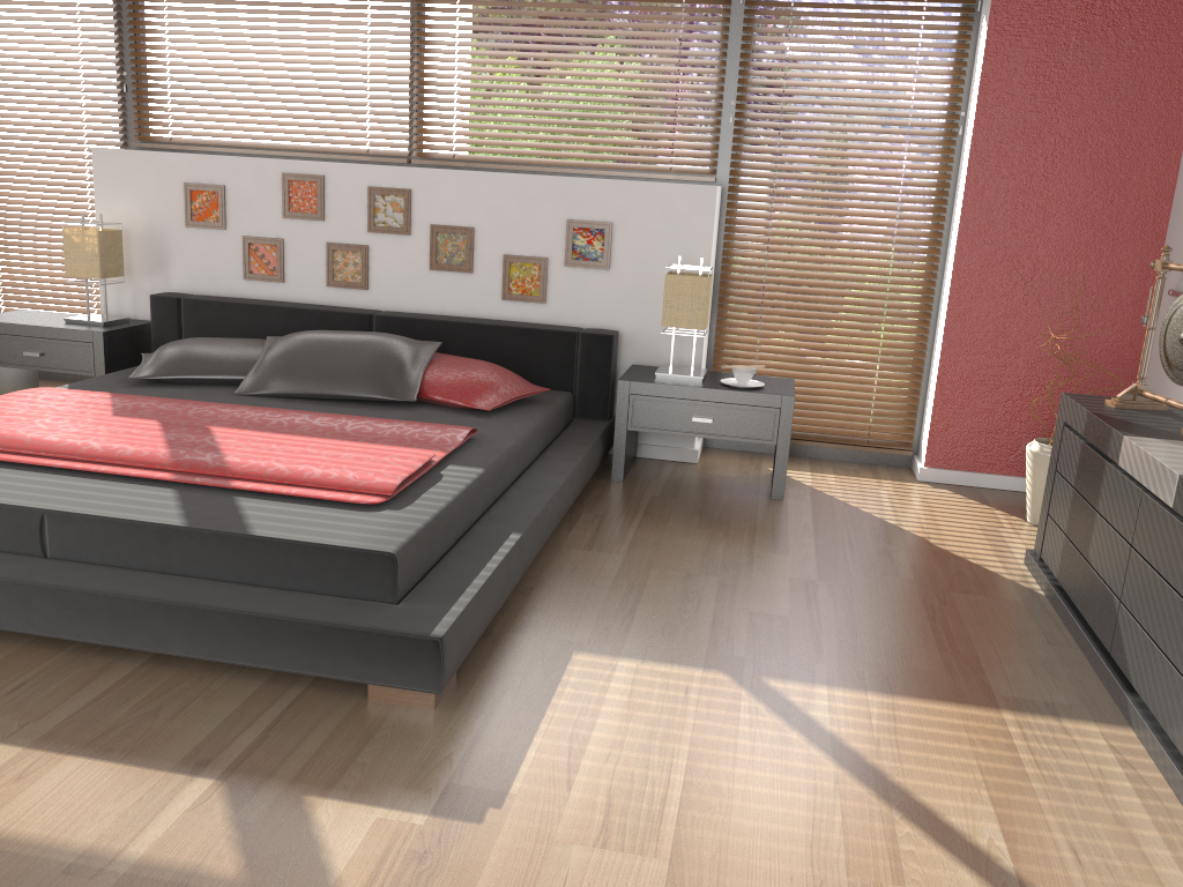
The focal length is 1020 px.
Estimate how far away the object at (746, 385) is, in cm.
414.9
